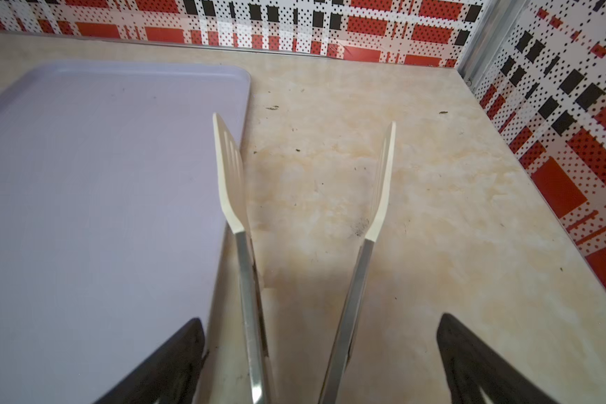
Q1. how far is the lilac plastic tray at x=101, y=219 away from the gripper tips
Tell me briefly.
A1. My estimate: 8 inches.

